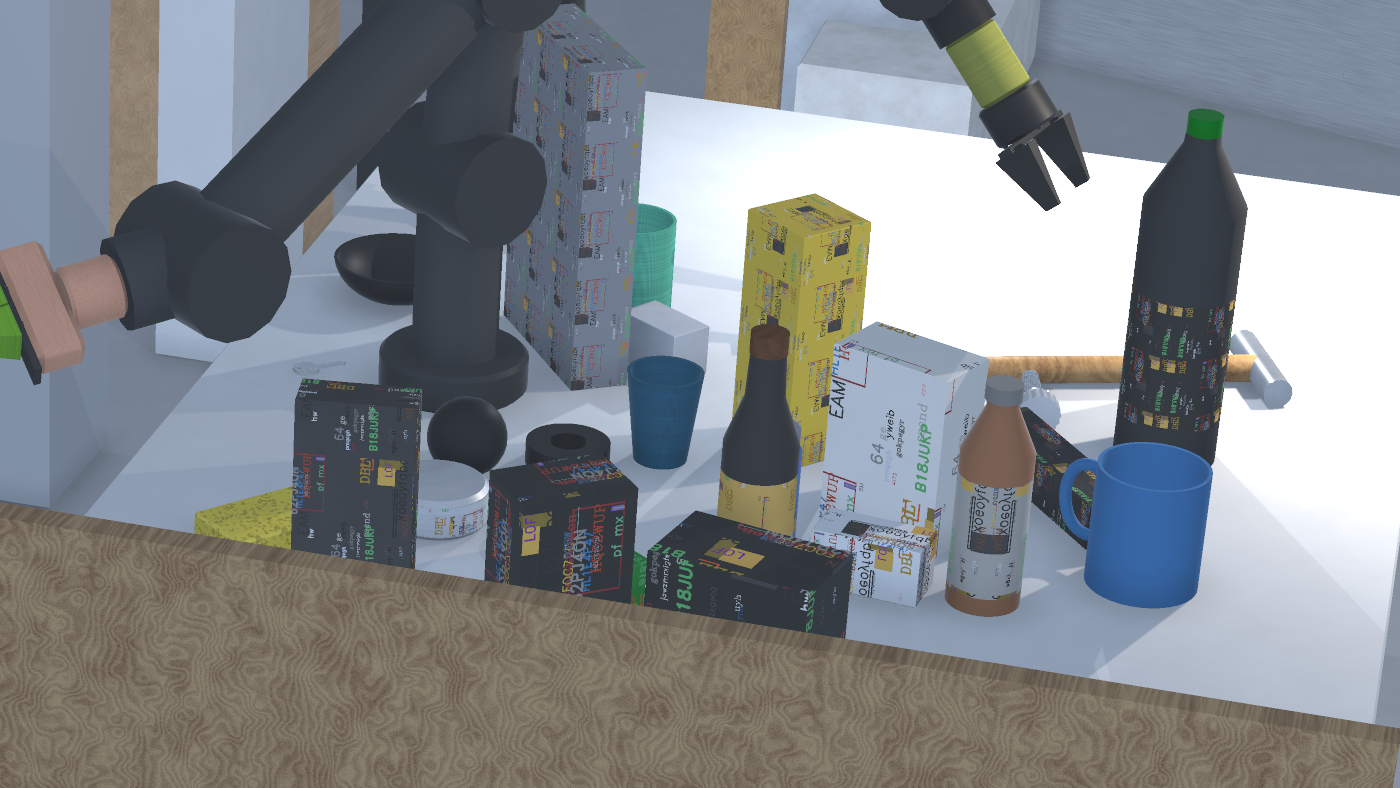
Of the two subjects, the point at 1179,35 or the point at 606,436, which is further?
the point at 1179,35

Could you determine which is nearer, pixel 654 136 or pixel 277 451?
pixel 277 451

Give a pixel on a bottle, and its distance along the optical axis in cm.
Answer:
(992,506), 311.6 cm

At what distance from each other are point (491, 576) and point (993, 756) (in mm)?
690

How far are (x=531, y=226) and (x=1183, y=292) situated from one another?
0.588 metres

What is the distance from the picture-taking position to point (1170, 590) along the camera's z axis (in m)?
3.185

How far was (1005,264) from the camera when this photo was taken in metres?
3.824

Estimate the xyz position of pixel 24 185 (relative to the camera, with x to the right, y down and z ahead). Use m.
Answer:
(-0.802, -0.247, 4.760)

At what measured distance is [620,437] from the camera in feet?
11.197

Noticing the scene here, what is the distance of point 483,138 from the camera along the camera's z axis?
10.991 ft

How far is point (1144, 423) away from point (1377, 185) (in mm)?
2958

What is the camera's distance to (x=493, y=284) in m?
3.424

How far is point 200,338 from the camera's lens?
534.4 cm

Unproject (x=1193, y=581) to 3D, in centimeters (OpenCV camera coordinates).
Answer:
(39.4, 15.0, 320.0)

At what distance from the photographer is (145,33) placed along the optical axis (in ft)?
17.869

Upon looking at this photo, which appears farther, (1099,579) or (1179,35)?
(1179,35)

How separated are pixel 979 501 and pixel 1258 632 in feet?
0.822

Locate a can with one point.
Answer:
(450, 500)

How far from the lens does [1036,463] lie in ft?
10.937
